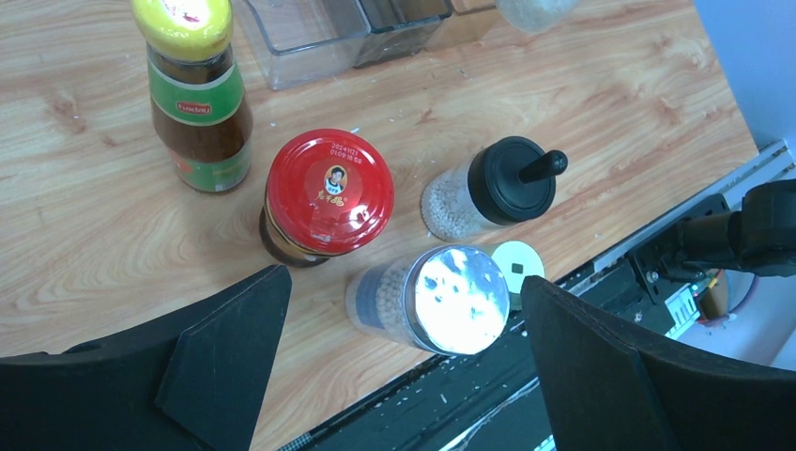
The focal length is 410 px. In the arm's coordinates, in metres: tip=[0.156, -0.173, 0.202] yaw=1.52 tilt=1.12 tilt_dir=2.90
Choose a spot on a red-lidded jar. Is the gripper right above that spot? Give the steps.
Red-lidded jar: at (329, 188)
Where the gripper would land: (317, 298)
Error right in the picture ≈ -0.019 m (measured in the arm's xy plane; from this camera angle, the point appears right of the landing spot)
Error up in the picture ≈ 0.050 m
Picture right, in the arm's axes = (cos(yaw), sin(yaw)) = (cos(1.52), sin(1.52)) = (0.051, 0.999)
Picture up, in the arm's axes = (-sin(yaw), cos(yaw)) = (-0.999, 0.051)
Move = error right × picture right + error up × picture up = -0.019 × (0.051, 0.999) + 0.050 × (-0.999, 0.051) = (-0.051, -0.016) m
New position = tip + move = (0.156, -0.173) + (-0.051, -0.016) = (0.105, -0.189) m
Distance to move = √((-0.051)² + (-0.016)²) = 0.053 m
Lined up (within 0.02 m)? 0.053 ≥ 0.02, so no
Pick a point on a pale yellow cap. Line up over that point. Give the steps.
Pale yellow cap: at (183, 25)
Where the gripper would land: (317, 298)
Error right in the picture ≈ -0.082 m
Error up in the picture ≈ 0.085 m
Picture right, in the arm's axes = (cos(yaw), sin(yaw)) = (cos(1.52), sin(1.52)) = (0.051, 0.999)
Picture up, in the arm's axes = (-sin(yaw), cos(yaw)) = (-0.999, 0.051)
Move = error right × picture right + error up × picture up = -0.082 × (0.051, 0.999) + 0.085 × (-0.999, 0.051) = (-0.089, -0.078) m
New position = tip + move = (0.156, -0.173) + (-0.089, -0.078) = (0.067, -0.251) m
Distance to move = √((-0.089)² + (-0.078)²) = 0.118 m
Lined up already (within 0.02 m)? 0.118 ≥ 0.02, so no
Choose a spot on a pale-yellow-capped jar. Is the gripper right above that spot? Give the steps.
Pale-yellow-capped jar: at (200, 107)
Where the gripper would land: (317, 298)
Error right in the picture ≈ -0.081 m
Error up in the picture ≈ 0.078 m
Picture right, in the arm's axes = (cos(yaw), sin(yaw)) = (cos(1.52), sin(1.52)) = (0.051, 0.999)
Picture up, in the arm's axes = (-sin(yaw), cos(yaw)) = (-0.999, 0.051)
Move = error right × picture right + error up × picture up = -0.081 × (0.051, 0.999) + 0.078 × (-0.999, 0.051) = (-0.082, -0.077) m
New position = tip + move = (0.156, -0.173) + (-0.082, -0.077) = (0.074, -0.250) m
Distance to move = √((-0.082)² + (-0.077)²) = 0.112 m
Lined up (within 0.02 m)? 0.112 ≥ 0.02, so no
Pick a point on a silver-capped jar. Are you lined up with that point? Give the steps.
Silver-capped jar: at (426, 301)
Where the gripper would land: (317, 298)
Error right in the picture ≈ 0.031 m
Error up in the picture ≈ -0.005 m
Picture right, in the arm's axes = (cos(yaw), sin(yaw)) = (cos(1.52), sin(1.52)) = (0.051, 0.999)
Picture up, in the arm's axes = (-sin(yaw), cos(yaw)) = (-0.999, 0.051)
Move = error right × picture right + error up × picture up = 0.031 × (0.051, 0.999) + (-0.005) × (-0.999, 0.051) = (0.007, 0.031) m
New position = tip + move = (0.156, -0.173) + (0.007, 0.031) = (0.163, -0.142) m
Distance to move = √(0.007² + 0.031²) = 0.032 m
Lined up (within 0.02 m)? 0.032 ≥ 0.02, so no
